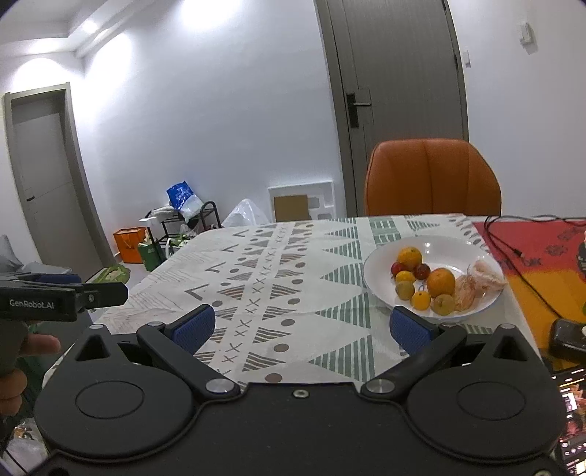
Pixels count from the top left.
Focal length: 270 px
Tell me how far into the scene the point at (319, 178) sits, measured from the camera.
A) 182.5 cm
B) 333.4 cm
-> A)
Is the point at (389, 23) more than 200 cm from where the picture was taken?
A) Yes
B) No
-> B)
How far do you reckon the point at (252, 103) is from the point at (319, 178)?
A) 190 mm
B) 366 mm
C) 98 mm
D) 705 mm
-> D)
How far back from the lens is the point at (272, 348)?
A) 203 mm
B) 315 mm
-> B)
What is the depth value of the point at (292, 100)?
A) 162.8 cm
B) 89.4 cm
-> A)
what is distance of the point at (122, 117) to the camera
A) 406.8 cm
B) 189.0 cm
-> B)
